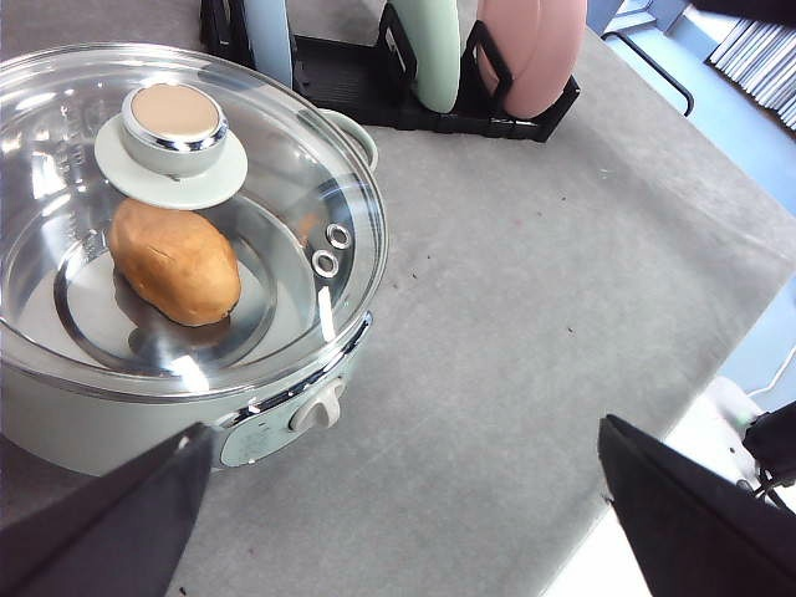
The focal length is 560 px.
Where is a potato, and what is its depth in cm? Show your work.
Position in the image: (172, 255)
Endpoints: (119, 207), (229, 310)
Size in the image = √((229 - 119)² + (310 - 207)²) = 151 px
True size ≈ 8.8 cm
Depth = focal length · true size / size in the image = 560 · 8.8 / 151 = 32.6 cm
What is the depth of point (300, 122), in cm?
38.8
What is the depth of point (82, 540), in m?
0.080
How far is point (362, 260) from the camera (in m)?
0.343
